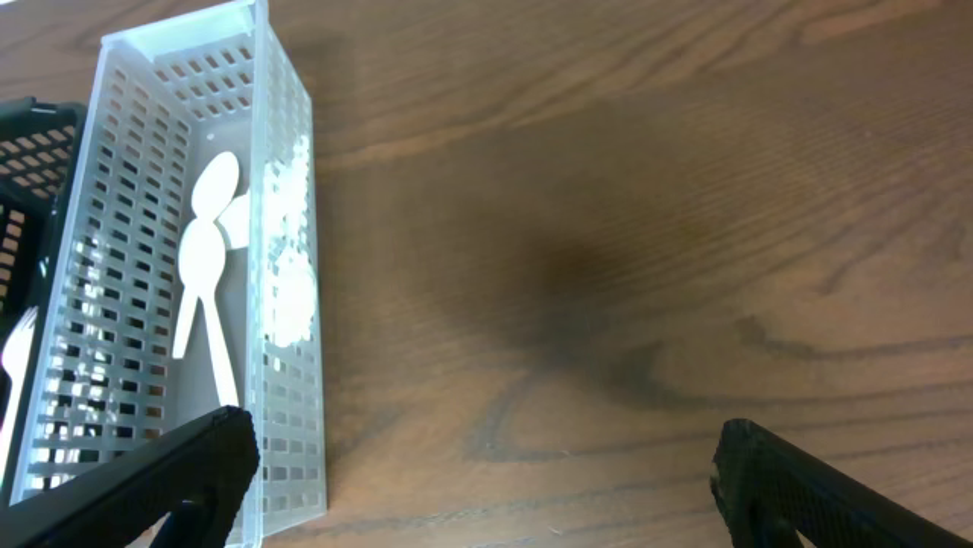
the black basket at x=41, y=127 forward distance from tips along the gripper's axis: 26.6 cm.
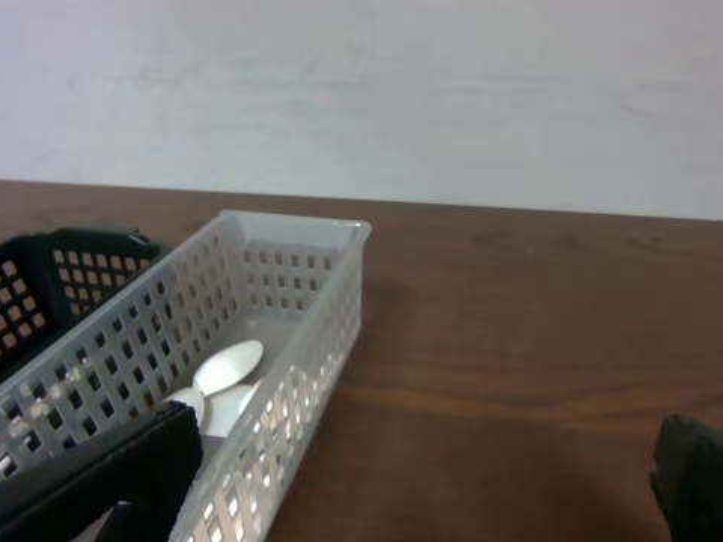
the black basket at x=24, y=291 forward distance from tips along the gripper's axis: 23.5 cm.
